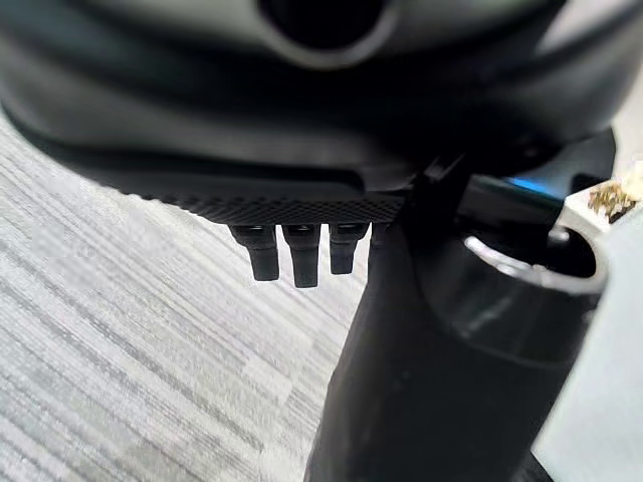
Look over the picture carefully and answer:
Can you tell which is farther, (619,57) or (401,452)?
(401,452)

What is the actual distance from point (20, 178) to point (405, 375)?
57.9 cm

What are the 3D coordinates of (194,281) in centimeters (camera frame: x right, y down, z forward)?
(-23.0, 4.5, 50.2)

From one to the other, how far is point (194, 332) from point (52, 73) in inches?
17.70

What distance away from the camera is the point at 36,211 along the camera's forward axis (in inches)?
15.63

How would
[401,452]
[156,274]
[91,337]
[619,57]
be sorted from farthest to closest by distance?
[156,274] → [91,337] → [401,452] → [619,57]

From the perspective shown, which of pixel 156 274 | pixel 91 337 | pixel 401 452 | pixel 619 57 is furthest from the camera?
pixel 156 274

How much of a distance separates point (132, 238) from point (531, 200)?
0.549m

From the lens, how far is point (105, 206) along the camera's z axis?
483 mm

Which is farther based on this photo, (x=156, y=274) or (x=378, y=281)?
(x=156, y=274)

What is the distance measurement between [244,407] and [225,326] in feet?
0.411

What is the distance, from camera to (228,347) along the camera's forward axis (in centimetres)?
46.1

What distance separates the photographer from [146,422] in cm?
32.1

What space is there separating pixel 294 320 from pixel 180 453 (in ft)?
1.009

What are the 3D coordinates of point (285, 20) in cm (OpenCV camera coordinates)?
(-0.6, -3.0, 3.9)

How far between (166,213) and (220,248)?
0.114 meters

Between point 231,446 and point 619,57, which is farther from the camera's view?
point 231,446

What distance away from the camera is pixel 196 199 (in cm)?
7.0

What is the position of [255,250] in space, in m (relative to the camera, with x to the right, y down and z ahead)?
(-0.034, -0.002, 0.132)

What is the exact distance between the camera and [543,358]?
0.051 m

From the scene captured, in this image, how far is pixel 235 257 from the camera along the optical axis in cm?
61.7

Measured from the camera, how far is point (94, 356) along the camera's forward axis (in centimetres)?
33.0

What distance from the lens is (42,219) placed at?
15.64 inches
